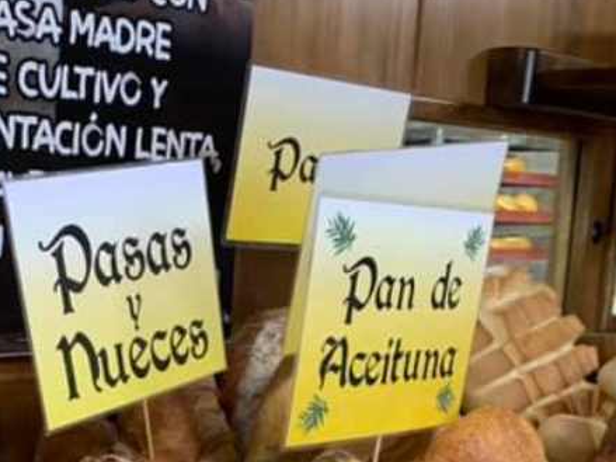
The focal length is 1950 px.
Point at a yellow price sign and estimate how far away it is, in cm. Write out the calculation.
Position in the image: (115, 282)
Edges: (115, 172), (115, 409)
Span in pixels = 409 − 172 = 237 px
Actual span ≈ 17.9 cm
Distance = focal length × actual span / span in pixels = 1950 × 17.9 / 237 = 147.3 cm
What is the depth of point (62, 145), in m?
1.697
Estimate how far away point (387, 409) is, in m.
1.660
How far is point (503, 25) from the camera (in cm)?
214.6
